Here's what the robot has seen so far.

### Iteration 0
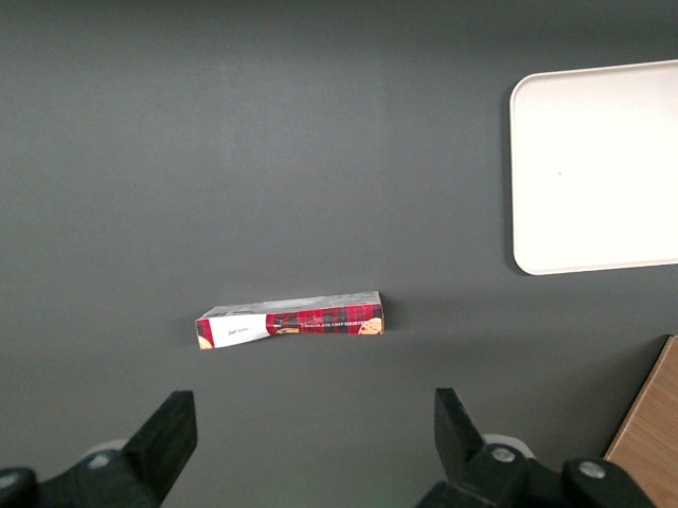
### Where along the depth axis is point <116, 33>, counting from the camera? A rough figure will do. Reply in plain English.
Along the camera's viewing axis, point <116, 33> is 54 cm out.


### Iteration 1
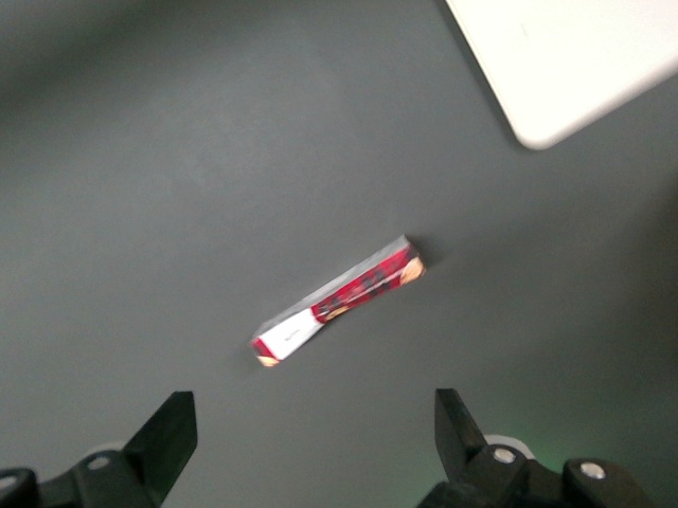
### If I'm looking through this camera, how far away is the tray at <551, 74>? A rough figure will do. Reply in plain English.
The tray at <551, 74> appears at a camera distance of 51 cm.

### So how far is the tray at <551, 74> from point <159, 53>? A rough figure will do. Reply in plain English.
Taking depth into account, the tray at <551, 74> and point <159, 53> are 49 cm apart.

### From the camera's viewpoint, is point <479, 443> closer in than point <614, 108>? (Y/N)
Y.

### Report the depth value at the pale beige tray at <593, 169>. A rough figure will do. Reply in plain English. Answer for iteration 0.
The camera sees the pale beige tray at <593, 169> at a depth of 55 cm.


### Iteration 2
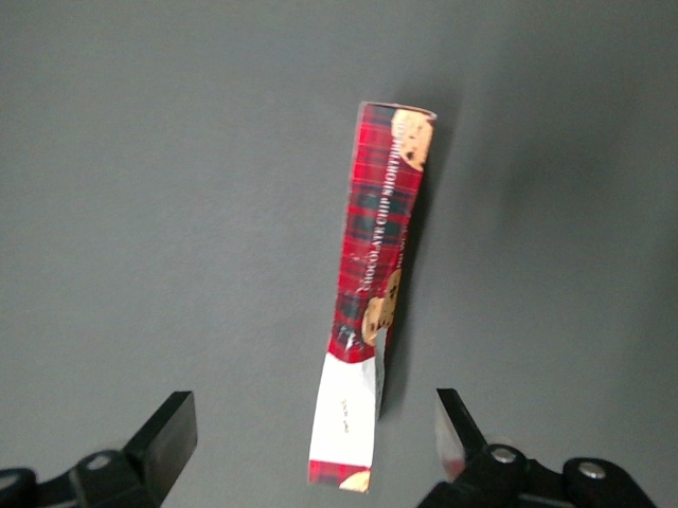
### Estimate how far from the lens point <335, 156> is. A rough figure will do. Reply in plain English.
Looking through the camera, point <335, 156> is about 30 cm away.

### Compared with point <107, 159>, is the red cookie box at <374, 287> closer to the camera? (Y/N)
Y.

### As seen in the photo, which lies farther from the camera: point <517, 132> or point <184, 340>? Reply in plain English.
Given point <517, 132> and point <184, 340>, the farther one from the lens is point <184, 340>.

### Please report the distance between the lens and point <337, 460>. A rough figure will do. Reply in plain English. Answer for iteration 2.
Point <337, 460> has a depth from the camera of 25 cm.


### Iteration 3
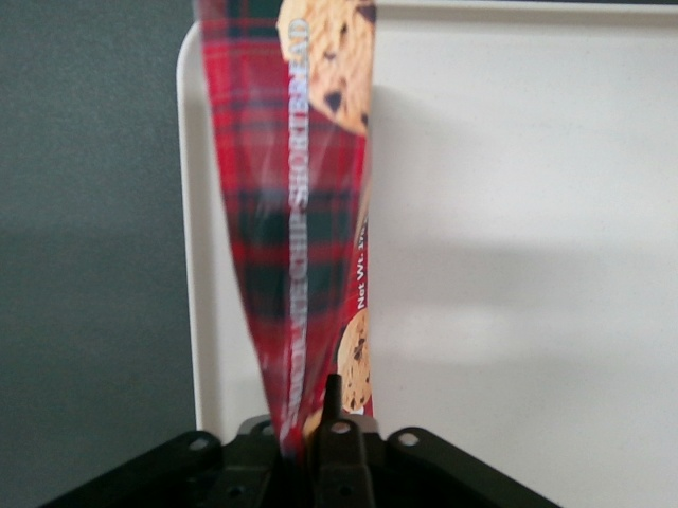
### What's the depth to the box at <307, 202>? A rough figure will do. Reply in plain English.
Relative to the camera, the box at <307, 202> sits at a depth of 9 cm.

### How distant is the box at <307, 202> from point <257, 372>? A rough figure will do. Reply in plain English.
Measured in 3D, the distance from point <257, 372> to the box at <307, 202> is 14 cm.

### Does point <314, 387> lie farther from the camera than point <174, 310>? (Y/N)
N.


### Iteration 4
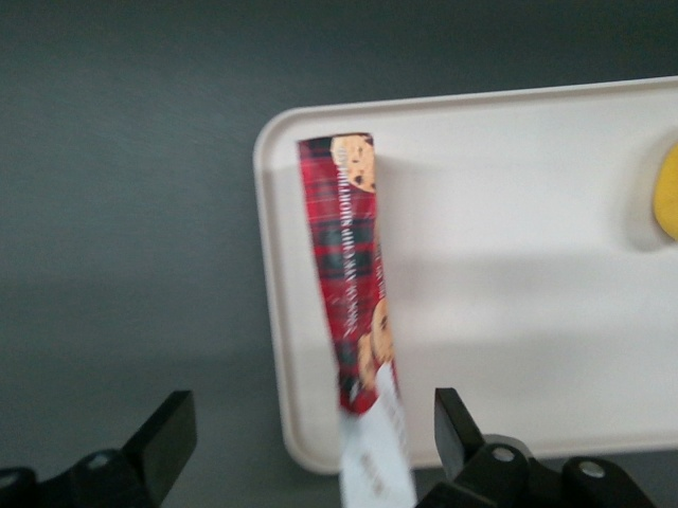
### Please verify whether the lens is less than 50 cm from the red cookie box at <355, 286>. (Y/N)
Y.

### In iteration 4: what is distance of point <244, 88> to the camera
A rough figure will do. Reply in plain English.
Measured from the camera, point <244, 88> is 28 cm away.

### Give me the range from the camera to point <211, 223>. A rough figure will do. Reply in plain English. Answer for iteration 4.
The camera is separated from point <211, 223> by 29 cm.

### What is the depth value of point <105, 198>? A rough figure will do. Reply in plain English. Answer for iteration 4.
Relative to the camera, point <105, 198> sits at a depth of 29 cm.

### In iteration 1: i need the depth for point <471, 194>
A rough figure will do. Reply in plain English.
Point <471, 194> appears at a camera distance of 55 cm.

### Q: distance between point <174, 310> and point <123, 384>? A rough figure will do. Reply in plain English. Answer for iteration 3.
The distance of point <174, 310> from point <123, 384> is about 5 cm.

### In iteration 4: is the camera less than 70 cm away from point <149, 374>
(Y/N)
Y.

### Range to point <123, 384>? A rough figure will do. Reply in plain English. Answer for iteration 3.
Measured from the camera, point <123, 384> is 21 cm away.

